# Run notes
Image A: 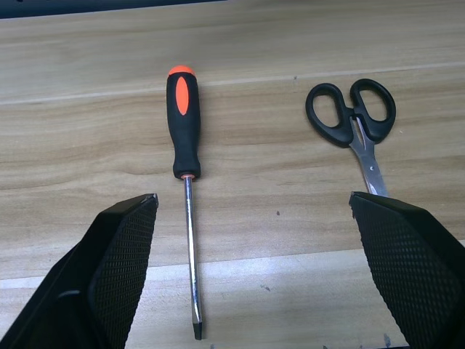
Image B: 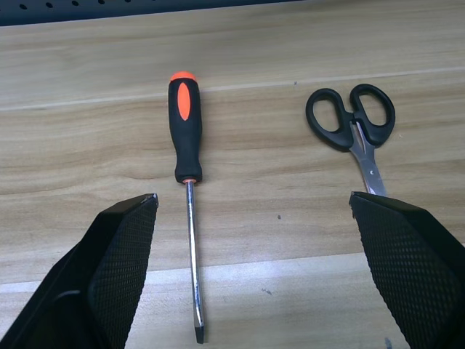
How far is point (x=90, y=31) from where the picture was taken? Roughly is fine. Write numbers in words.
Twenty-seven centimetres
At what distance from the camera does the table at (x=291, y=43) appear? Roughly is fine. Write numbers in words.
Twenty-six centimetres
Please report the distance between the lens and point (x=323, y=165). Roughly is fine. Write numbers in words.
Twenty-one centimetres
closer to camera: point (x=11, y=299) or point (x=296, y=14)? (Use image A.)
Point (x=11, y=299)
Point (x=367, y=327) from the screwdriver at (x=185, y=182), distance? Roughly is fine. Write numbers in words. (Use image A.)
Fourteen centimetres
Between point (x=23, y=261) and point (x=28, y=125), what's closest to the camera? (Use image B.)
Point (x=23, y=261)
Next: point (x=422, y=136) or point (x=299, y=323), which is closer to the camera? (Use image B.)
Point (x=299, y=323)
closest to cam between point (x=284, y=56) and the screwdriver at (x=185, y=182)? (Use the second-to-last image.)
The screwdriver at (x=185, y=182)
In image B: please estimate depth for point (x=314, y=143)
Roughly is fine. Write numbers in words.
Twenty-two centimetres
